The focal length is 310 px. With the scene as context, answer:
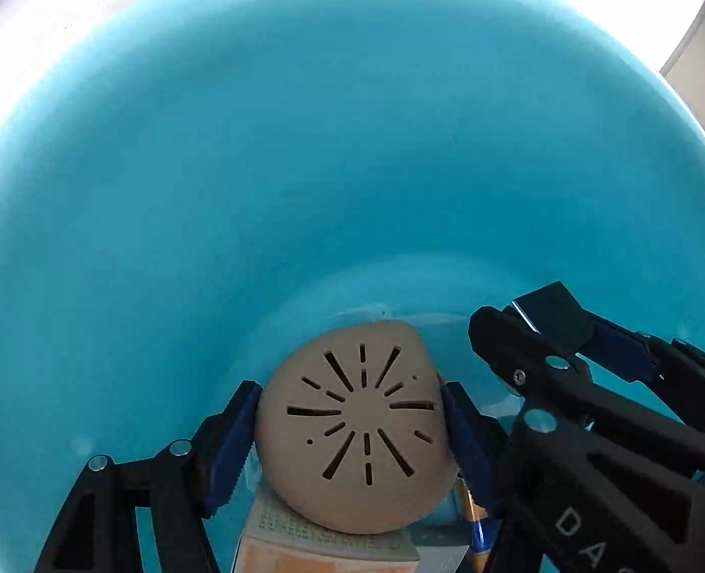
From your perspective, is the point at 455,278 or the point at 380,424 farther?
the point at 455,278

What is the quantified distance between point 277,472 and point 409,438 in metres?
0.045

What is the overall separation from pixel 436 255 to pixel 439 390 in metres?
0.052

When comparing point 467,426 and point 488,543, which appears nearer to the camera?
point 467,426

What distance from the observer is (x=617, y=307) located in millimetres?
110

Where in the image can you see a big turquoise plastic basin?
(300, 165)

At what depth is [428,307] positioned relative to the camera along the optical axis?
130 mm

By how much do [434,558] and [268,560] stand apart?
0.289ft

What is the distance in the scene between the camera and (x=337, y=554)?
0.218ft

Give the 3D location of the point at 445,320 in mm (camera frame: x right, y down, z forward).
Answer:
(40, 14, 131)

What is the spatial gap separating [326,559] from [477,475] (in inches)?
2.00

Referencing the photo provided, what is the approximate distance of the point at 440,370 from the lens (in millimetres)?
130

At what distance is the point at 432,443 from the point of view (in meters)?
0.091

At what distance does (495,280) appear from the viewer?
129 mm

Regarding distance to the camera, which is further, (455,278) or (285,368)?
(455,278)

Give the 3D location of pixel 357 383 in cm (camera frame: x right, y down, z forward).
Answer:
(0.2, 3.3, 10.2)

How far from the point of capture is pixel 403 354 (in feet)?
0.350

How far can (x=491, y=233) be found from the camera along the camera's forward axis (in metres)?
0.112
